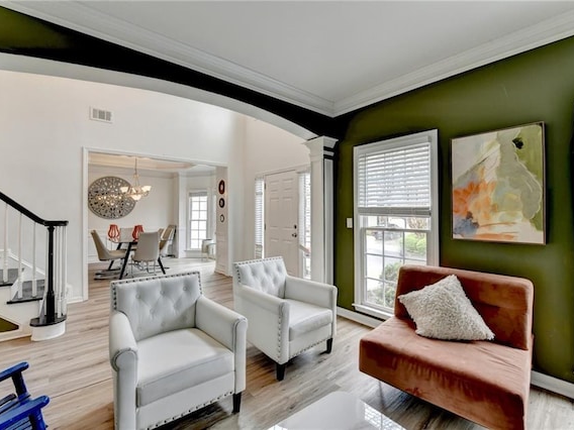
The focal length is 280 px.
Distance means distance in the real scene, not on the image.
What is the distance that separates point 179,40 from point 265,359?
108 inches

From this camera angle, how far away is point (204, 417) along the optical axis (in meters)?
1.79

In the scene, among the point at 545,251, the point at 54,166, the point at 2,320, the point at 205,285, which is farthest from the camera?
the point at 205,285

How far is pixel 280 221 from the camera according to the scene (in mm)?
4969

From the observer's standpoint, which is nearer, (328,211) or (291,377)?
(291,377)

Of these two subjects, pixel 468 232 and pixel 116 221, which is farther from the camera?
pixel 116 221

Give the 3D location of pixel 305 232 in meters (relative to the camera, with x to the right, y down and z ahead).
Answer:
(0.30, 0.28, 4.54)

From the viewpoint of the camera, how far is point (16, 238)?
3.81m

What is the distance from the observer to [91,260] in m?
7.34

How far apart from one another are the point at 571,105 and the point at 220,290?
15.0ft

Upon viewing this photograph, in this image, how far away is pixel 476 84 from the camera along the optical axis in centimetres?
244

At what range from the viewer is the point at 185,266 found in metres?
6.94

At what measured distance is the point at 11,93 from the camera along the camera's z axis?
12.3ft

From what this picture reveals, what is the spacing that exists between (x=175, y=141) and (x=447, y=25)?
4.38 m

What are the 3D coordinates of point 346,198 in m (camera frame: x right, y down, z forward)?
(0.73, -0.20, 3.50)

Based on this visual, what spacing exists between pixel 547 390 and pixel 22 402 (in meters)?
3.18

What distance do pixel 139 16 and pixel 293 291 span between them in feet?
8.32

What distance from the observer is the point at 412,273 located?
246 centimetres

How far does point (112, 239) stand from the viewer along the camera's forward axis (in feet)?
21.3

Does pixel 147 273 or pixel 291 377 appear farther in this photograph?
pixel 147 273

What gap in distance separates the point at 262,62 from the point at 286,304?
6.93 ft

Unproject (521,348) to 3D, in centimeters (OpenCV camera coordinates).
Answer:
(155, 88, 187)

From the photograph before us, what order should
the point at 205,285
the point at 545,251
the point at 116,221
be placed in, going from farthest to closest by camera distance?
the point at 116,221, the point at 205,285, the point at 545,251
